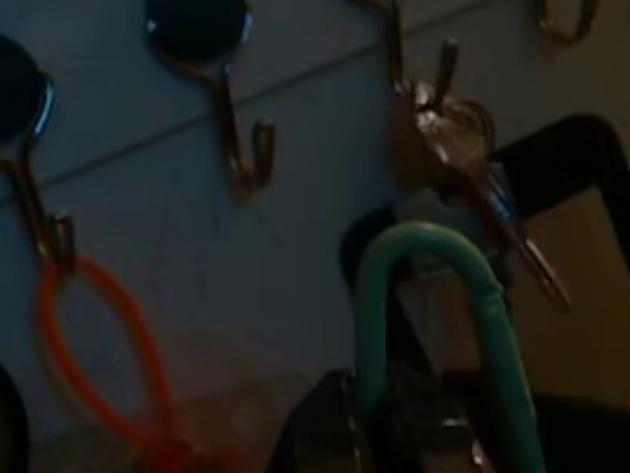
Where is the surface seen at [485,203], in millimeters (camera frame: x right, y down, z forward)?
(32, -6, 177)

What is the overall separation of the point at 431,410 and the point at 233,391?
0.084 m

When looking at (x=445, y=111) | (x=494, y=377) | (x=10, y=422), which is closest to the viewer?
(x=494, y=377)

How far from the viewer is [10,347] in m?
0.155

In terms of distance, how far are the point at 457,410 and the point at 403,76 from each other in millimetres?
103

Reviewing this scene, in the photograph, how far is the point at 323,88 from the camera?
177 millimetres

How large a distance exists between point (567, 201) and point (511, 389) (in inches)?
3.51

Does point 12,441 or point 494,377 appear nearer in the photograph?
point 494,377

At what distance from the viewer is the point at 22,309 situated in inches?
6.12

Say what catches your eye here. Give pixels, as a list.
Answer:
- green carabiner (445, 283)

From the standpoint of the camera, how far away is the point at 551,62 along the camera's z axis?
0.663ft

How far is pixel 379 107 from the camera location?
0.183 m

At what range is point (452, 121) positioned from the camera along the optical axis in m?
0.182

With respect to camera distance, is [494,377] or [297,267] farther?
[297,267]

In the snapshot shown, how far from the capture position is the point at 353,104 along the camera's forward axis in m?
0.180

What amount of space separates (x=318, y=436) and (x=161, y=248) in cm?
8.0

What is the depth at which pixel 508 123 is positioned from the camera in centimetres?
19.8

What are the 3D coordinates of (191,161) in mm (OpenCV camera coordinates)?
(-22, -13, 167)
